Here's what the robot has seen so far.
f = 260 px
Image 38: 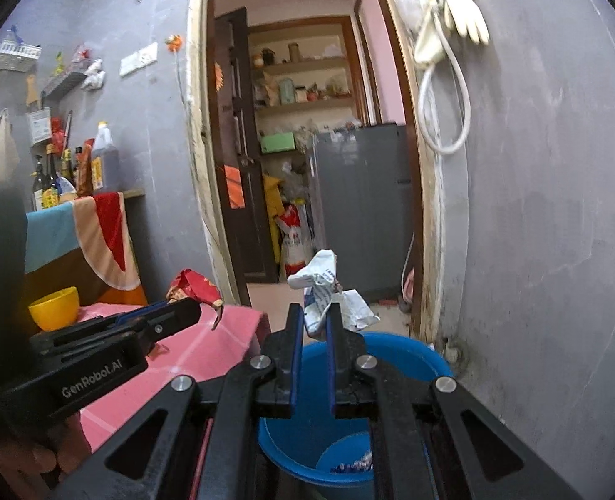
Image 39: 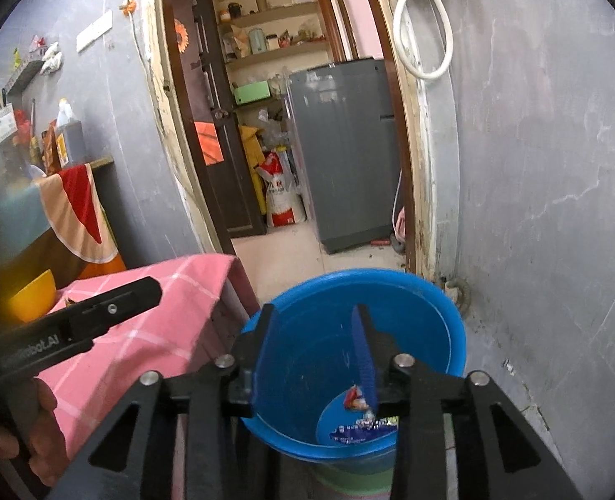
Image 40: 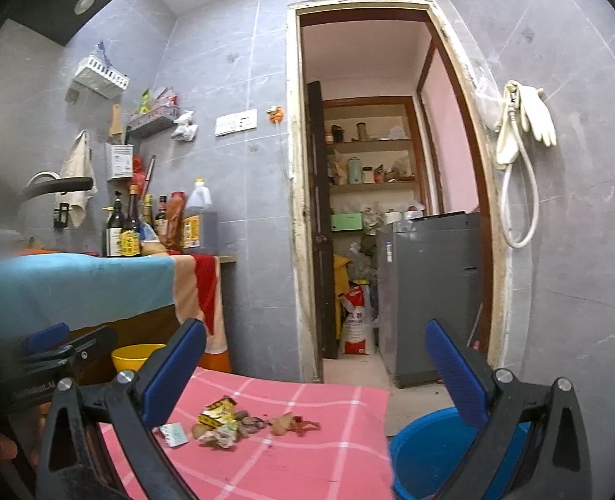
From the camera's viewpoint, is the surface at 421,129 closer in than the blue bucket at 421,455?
no
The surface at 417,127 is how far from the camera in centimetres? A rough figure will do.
about 186cm
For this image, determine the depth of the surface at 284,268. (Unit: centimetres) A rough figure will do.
about 82cm
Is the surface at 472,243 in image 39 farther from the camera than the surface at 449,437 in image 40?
yes
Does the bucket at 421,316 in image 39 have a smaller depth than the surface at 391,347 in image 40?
yes
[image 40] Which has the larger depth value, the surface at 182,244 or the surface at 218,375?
the surface at 182,244
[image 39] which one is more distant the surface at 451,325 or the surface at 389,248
the surface at 389,248
